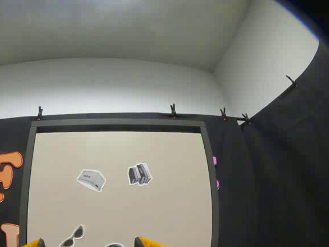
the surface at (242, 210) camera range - 0.825 m
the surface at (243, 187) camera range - 0.895 m
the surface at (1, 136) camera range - 0.753 m
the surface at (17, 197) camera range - 0.604 m
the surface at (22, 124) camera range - 0.848 m
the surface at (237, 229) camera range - 0.777 m
